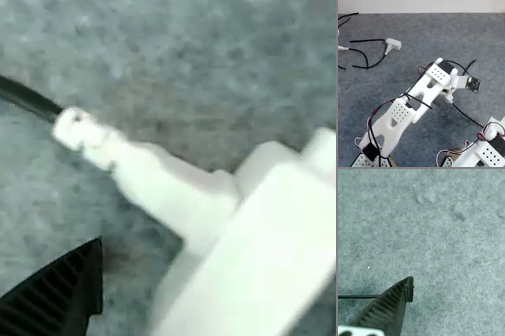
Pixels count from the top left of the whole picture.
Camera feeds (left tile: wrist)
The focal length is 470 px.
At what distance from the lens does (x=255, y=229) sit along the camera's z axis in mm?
89

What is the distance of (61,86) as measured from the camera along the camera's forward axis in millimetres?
106

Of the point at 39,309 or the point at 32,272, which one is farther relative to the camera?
the point at 32,272

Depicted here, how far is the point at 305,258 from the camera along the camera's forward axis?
8.8cm

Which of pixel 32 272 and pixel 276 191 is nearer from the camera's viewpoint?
pixel 276 191

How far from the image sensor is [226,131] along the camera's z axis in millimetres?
107

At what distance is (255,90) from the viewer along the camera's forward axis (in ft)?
0.34

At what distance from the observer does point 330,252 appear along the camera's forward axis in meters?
0.09

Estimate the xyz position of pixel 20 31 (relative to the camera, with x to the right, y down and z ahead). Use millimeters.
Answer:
(-32, -30, 103)

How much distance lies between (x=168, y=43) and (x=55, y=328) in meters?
0.06

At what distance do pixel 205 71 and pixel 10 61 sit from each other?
0.04 meters

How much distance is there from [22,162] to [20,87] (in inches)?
0.73

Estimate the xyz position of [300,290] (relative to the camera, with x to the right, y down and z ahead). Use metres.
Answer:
(0.024, 0.022, 0.088)

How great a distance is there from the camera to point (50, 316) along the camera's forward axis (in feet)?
0.32

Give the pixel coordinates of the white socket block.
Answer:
(261,258)

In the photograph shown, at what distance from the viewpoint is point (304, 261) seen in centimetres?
8.8

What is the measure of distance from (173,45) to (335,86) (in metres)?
0.03
